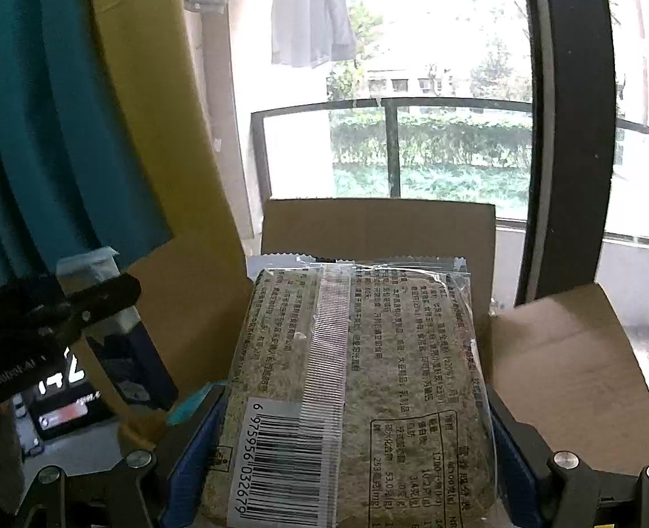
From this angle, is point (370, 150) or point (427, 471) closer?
point (427, 471)

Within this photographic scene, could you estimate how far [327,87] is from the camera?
1705mm

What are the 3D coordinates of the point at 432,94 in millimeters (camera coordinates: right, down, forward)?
(519, -855, 1539)

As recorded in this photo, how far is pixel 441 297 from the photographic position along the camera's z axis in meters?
0.117

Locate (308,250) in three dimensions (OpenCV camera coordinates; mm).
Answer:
(-19, -16, 401)

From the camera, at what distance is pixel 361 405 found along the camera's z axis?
91 mm

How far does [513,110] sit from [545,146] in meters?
1.496

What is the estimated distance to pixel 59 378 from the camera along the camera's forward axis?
0.364 m

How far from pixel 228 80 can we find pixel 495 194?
4.966 ft

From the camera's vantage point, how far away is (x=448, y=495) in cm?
7.1

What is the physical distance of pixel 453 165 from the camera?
1652 millimetres

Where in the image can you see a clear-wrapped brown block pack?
(357, 403)

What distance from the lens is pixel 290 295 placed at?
122 millimetres

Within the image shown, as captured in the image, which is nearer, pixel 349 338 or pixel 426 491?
pixel 426 491

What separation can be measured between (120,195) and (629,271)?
2.133 meters

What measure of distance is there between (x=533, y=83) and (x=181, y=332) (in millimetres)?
431

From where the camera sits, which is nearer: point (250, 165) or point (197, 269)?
point (197, 269)

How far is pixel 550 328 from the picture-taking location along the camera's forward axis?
0.808ft
